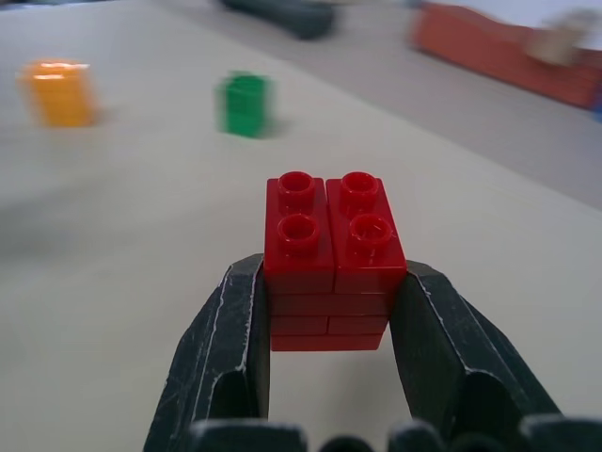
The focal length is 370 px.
Prompt: What's the distance from my viewpoint to the point at <349, 271>?
Response: about 7.9 cm

Prompt: What distance is the red cube at <328, 255> from the camera at?
Response: about 8.1 cm

Prompt: Please identify which of the point at <281, 427> and the point at <272, 267> is nearest the camera.
Response: the point at <281, 427>

